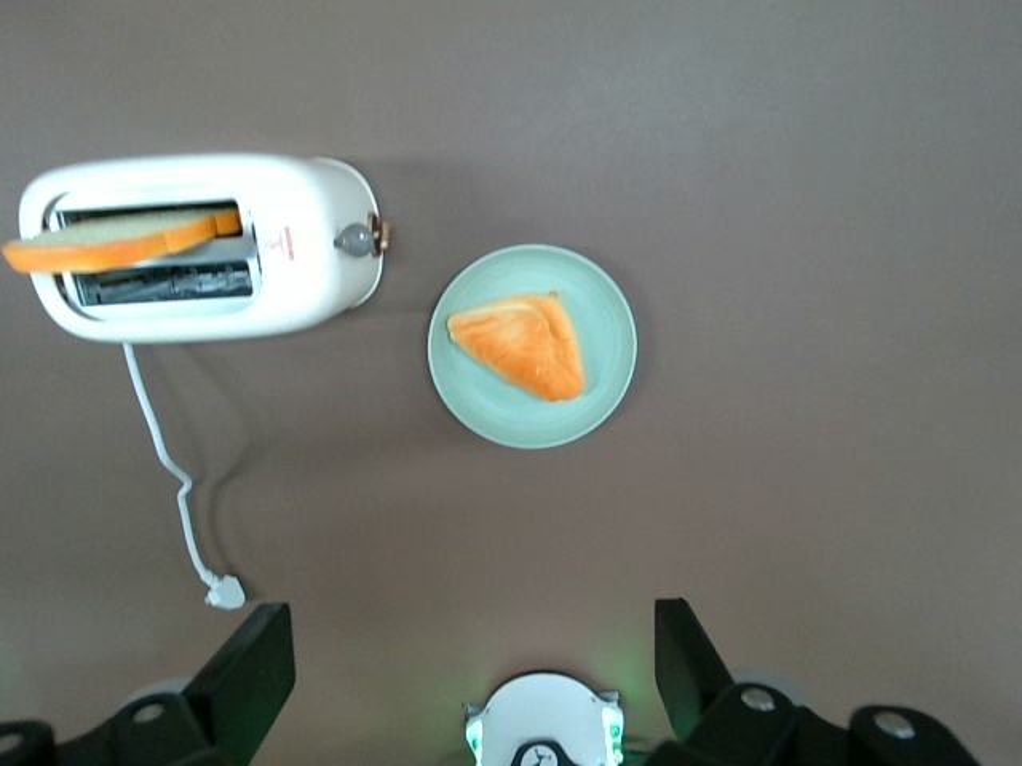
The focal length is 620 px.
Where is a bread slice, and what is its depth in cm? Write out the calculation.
Position in the image: (519, 335)
Endpoints: (501, 298), (531, 392)
Size in pixels = sqrt((531 - 501)^2 + (392 - 298)^2) = 99 px
Physical size: about 9.3 cm
Distance = focal length * physical size / size in pixels = 620 * 9.3 / 99 = 58.2 cm
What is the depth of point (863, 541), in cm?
66.8
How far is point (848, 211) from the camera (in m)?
0.573
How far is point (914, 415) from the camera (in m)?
0.628
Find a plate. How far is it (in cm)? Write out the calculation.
Position in the image: (495, 407)
Endpoints: (428, 346), (636, 346)
Size in pixels = 636 - 428 = 208 px
Physical size: about 20.1 cm
Distance = focal length * physical size / size in pixels = 620 * 20.1 / 208 = 59.9 cm
